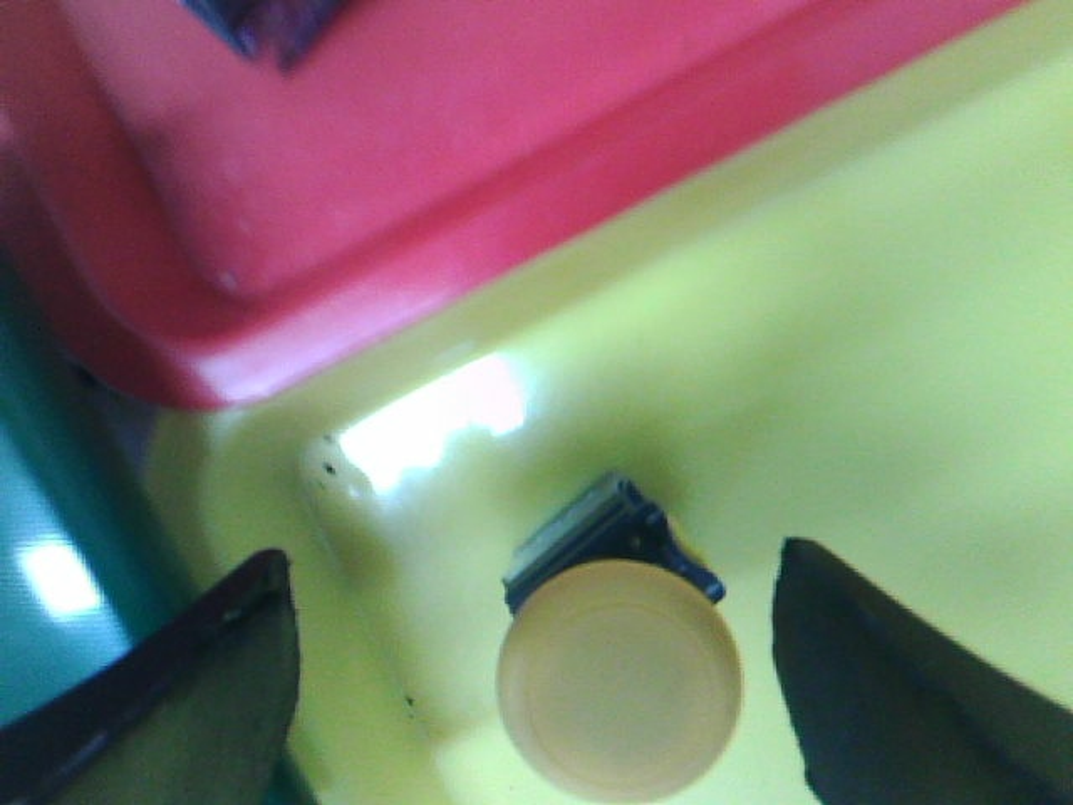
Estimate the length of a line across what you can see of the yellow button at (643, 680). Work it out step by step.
Real span ≈ 3.8 cm
Edges: (498, 680), (741, 680)
Apparent span = 741 − 498 = 243 px
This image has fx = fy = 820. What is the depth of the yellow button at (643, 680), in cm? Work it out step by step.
Distance = focal length × real span ÷ apparent span = 820 × 3.8 ÷ 243 = 12.8 cm
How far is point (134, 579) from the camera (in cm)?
14.4
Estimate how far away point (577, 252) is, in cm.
17.5
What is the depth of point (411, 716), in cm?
20.8
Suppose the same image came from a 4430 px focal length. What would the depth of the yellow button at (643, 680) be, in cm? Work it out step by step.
Distance = focal length × real span ÷ apparent span = 4430 × 3.8 ÷ 243 = 69.3 cm
